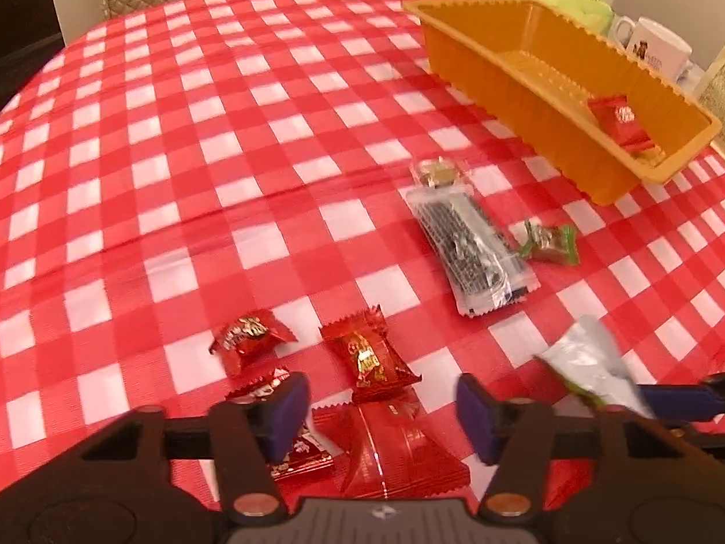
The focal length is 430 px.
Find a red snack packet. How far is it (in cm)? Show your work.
Position in the image: (248, 337)
Edges: (236, 319), (259, 355)
Size in pixels = sqrt((259 - 236)**2 + (355 - 319)**2) = 43 px
Physical size ~ 2.1 cm
Distance from the camera = focal length * physical size / size in pixels = 430 * 2.1 / 43 = 21.0 cm
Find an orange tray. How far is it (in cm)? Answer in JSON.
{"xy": [520, 58], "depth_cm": 43.6}
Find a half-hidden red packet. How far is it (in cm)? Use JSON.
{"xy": [617, 118], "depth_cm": 34.5}
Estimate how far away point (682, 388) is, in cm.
16.5
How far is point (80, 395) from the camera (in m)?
0.180
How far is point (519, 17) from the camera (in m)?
0.418
